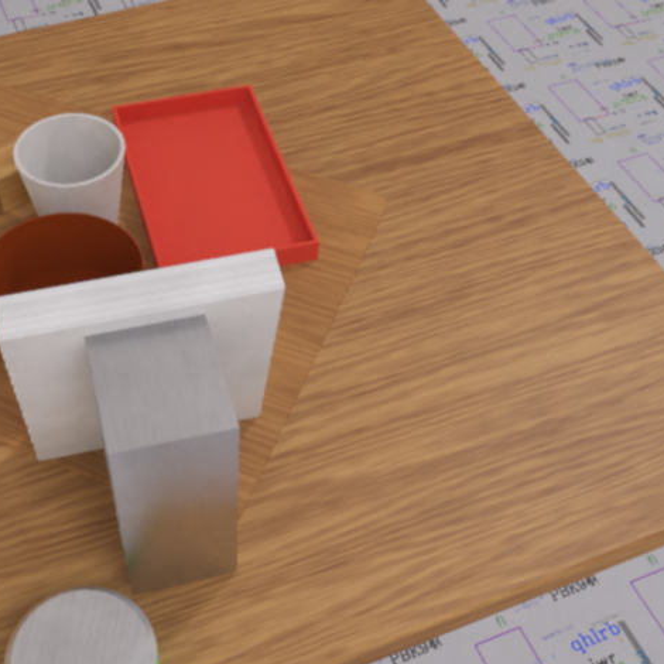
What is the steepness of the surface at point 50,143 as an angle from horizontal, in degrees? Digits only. 81
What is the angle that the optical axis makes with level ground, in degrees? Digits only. 51
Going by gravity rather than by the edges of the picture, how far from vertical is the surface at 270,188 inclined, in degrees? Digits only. 90
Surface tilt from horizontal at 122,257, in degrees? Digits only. 88
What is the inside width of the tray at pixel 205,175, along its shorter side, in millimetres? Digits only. 119
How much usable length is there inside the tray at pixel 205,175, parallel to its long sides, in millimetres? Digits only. 195
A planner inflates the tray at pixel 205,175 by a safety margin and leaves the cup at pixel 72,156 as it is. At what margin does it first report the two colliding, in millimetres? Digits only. 16
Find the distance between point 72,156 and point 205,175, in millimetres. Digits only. 115
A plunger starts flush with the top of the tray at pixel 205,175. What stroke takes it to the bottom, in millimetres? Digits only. 16
